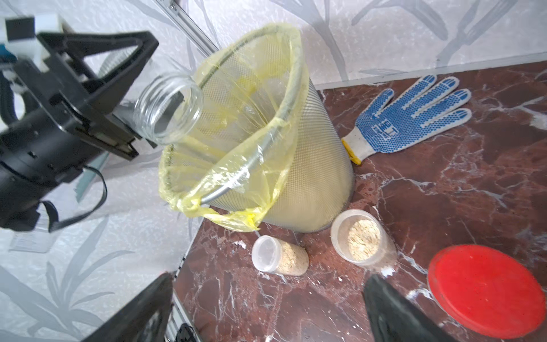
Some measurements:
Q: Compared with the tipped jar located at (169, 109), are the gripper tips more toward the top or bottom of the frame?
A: Bottom
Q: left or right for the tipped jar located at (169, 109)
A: Left
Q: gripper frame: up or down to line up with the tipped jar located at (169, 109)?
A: Up
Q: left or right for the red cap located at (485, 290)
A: Right
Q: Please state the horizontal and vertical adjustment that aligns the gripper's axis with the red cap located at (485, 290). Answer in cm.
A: Right: 18.6 cm, down: 7.0 cm
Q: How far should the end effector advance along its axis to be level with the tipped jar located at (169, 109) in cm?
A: Approx. 14.2 cm
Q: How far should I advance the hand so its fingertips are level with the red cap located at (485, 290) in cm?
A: Approx. 4.4 cm
